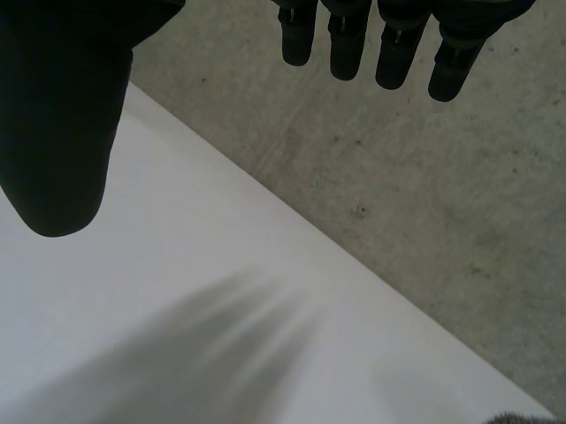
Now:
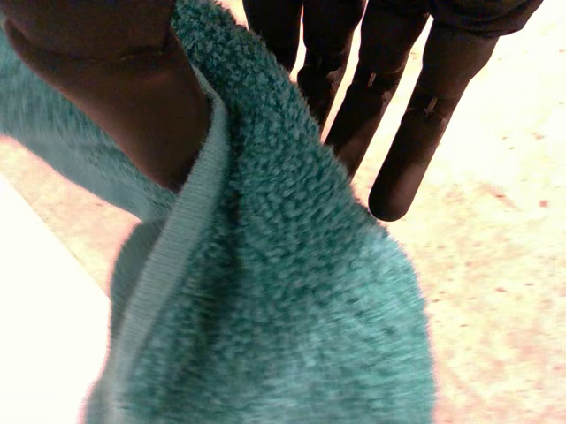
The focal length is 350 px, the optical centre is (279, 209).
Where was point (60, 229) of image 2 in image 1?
[177, 108]
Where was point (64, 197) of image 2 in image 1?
[173, 80]
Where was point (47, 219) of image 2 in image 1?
[164, 102]
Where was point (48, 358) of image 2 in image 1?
[202, 183]
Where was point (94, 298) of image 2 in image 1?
[218, 156]
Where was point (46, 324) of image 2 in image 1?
[192, 165]
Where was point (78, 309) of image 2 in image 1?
[210, 161]
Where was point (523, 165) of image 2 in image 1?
out of view
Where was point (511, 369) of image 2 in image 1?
out of view
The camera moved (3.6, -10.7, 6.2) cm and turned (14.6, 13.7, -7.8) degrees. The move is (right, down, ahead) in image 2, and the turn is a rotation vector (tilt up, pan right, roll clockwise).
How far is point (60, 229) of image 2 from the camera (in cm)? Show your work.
Same point in image 1: (177, 108)
Lens distortion: small
With the camera's turn undone = (177, 108) rotated by (-14.6, -13.7, 7.8) degrees = (95, 175)
Disparity in y = 175 - 229 = -54 px
Pixels from centre = 175 - 209 = -34 px
Depth = (focal length * move down - pixels from centre * move ahead) / disparity = (350 * (-10.7) - (-34) * 6.2) / (-54) = (-3745 - (-210.8)) / (-54) = -3534.2 / (-54) = 65.4 cm
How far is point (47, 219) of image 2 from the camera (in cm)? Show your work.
Same point in image 1: (164, 102)
Lens distortion: small
With the camera's turn undone = (164, 102) rotated by (-14.6, -13.7, 7.8) degrees = (82, 167)
Disparity in y = 167 - 219 = -52 px
Pixels from centre = 167 - 209 = -42 px
Depth = (focal length * move down - pixels from centre * move ahead) / disparity = (350 * (-10.7) - (-42) * 6.2) / (-52) = (-3745 - (-260.4)) / (-52) = -3484.6 / (-52) = 67.0 cm
